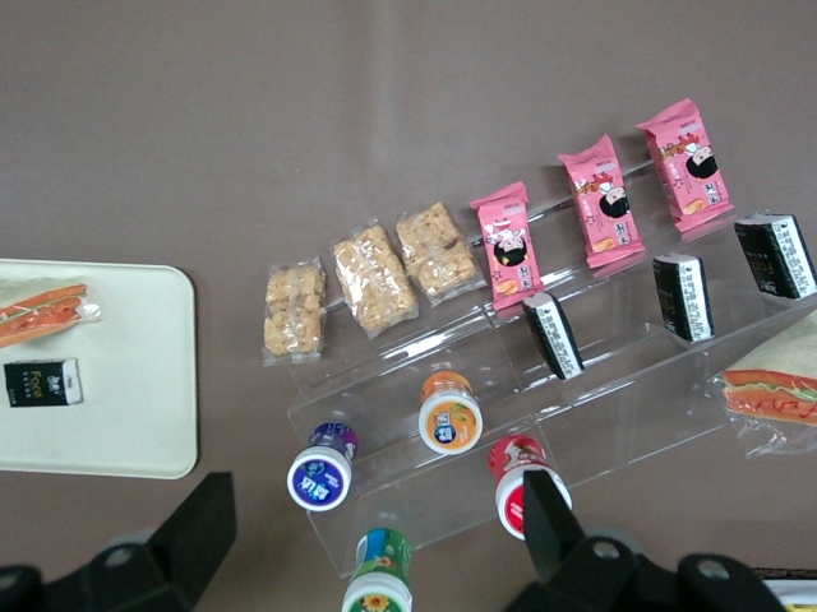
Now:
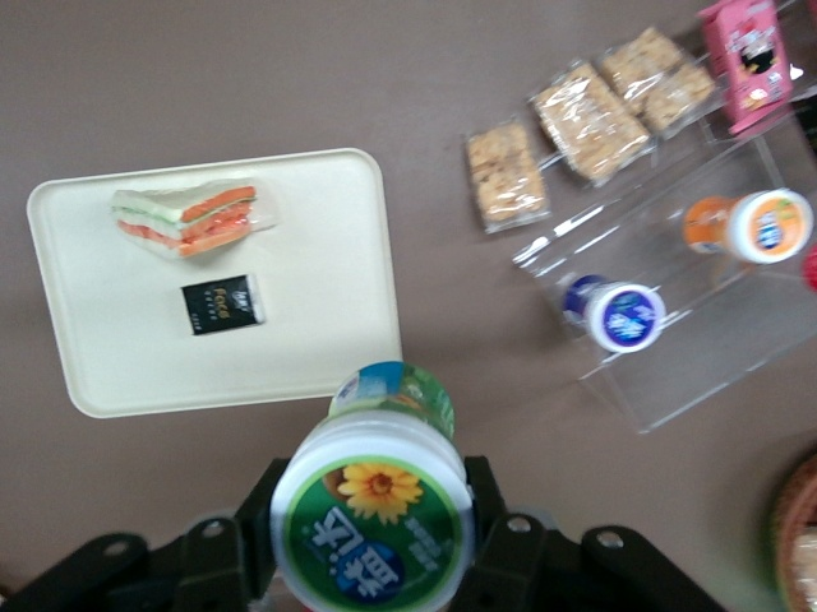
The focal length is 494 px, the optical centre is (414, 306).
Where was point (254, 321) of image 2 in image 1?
[65, 403]
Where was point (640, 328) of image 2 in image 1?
[325, 492]
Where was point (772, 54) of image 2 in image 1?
[524, 251]
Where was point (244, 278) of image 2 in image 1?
[61, 365]
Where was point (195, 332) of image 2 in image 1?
[12, 405]
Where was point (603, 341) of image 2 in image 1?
[294, 497]
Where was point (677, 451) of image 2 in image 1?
[443, 576]
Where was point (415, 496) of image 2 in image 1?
out of view
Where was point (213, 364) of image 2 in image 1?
[32, 431]
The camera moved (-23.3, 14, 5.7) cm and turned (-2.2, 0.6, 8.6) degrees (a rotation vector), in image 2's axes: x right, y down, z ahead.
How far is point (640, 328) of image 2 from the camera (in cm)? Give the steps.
In image 1: (325, 492)
Lens distortion: small
Without the rotation = (325, 492) rotated by (2.2, -0.6, -8.6) degrees = (348, 482)
Shift in x = 348 - 640 = -292 px
Pixels from centre = 348 - 414 = -66 px
Depth = (focal length × move right - pixels from centre × move ahead) / shift = (494 × (-23.3) - (-66) × 5.7) / (-292) = (-11510.2 - (-376.2)) / (-292) = -11134 / (-292) = 38.1 cm
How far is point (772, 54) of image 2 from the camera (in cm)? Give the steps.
In image 1: (524, 251)
Lens distortion: small
Without the rotation = (524, 251) rotated by (2.2, -0.6, -8.6) degrees = (508, 216)
Shift in x = 508 - 772 = -264 px
Pixels from centre = 508 - 414 = 94 px
Depth = (focal length × move right - pixels from centre × move ahead) / shift = (494 × (-23.3) - 94 × 5.7) / (-264) = (-11510.2 - 535.8) / (-264) = -12046 / (-264) = 45.6 cm
